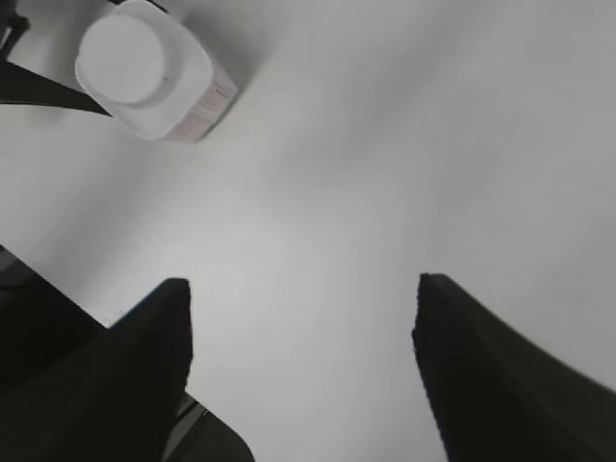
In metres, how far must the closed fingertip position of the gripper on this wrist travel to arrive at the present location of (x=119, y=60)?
0.149

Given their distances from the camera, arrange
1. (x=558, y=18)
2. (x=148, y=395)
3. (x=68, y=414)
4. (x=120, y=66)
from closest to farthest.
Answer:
(x=68, y=414) < (x=148, y=395) < (x=120, y=66) < (x=558, y=18)

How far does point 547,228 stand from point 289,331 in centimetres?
19.8

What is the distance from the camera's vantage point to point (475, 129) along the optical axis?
12.92 inches

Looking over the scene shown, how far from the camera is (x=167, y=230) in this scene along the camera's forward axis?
1.122ft

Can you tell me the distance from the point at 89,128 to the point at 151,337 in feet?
0.941

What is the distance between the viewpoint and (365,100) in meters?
0.328

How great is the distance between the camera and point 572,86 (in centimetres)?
32.3

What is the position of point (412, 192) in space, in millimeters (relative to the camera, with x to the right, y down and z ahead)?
(72, -15, 334)

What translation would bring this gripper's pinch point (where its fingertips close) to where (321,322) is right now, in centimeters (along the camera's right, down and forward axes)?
(1.0, 5.5, 22.6)

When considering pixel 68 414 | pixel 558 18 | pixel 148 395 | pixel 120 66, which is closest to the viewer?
pixel 68 414

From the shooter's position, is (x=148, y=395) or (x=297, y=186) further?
(x=297, y=186)

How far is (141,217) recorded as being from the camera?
342 millimetres

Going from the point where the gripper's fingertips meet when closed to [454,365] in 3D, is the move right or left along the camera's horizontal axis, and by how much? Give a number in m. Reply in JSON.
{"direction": "right", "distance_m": 0.030}

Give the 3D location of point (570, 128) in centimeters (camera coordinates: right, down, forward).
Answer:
(17.8, -5.8, 32.7)

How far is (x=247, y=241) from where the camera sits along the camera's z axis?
34.1 cm

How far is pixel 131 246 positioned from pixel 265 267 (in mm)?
98

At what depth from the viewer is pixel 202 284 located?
1.134 feet

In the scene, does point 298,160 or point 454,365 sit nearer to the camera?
point 454,365

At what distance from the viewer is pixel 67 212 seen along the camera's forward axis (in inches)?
13.50

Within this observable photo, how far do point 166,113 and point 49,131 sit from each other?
0.165 meters

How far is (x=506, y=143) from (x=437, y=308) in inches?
10.19

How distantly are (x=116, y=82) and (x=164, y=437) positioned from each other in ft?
0.519

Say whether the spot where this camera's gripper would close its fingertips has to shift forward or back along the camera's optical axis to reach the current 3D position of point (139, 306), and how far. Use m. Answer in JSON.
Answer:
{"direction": "back", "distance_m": 0.021}

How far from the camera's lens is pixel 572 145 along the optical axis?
328mm

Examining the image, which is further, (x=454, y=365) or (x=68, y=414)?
(x=454, y=365)

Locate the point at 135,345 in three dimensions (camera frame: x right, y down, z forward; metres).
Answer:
(-0.032, 0.024, 0.086)
